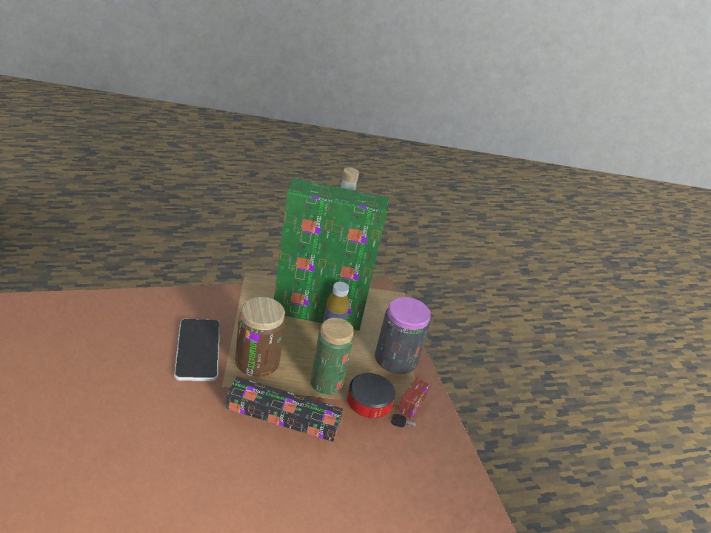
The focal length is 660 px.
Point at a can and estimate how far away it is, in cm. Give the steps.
Location: (371, 395)
Edge pixels: (348, 389), (393, 401)
Span in pixels = √((393 - 348)² + (401 - 389)²) = 47 px
Real span ≈ 8.3 cm
Distance from the camera = focal length · real span / span in pixels = 660 · 8.3 / 47 = 116.6 cm
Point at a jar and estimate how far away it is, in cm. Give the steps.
Location: (260, 336)
Edge pixels: (254, 375), (265, 297)
Span in pixels = √((265 - 254)² + (375 - 297)²) = 79 px
Real span ≈ 14.5 cm
Distance from the camera = focal length · real span / span in pixels = 660 · 14.5 / 79 = 121.1 cm
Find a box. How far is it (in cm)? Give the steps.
Location: (284, 409)
Edge pixels: (228, 391), (339, 425)
Span in pixels = √((339 - 228)² + (425 - 391)²) = 116 px
Real span ≈ 19.7 cm
Distance from the camera = focal length · real span / span in pixels = 660 · 19.7 / 116 = 112.1 cm
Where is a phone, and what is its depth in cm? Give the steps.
Location: (198, 350)
Edge pixels: (177, 349), (219, 350)
Span in pixels = √((219 - 177)² + (350 - 349)²) = 42 px
Real span ≈ 7.6 cm
Distance from the camera = focal length · real span / span in pixels = 660 · 7.6 / 42 = 119.4 cm
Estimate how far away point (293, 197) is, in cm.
120.0
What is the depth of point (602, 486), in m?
1.932
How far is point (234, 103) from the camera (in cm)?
350.3
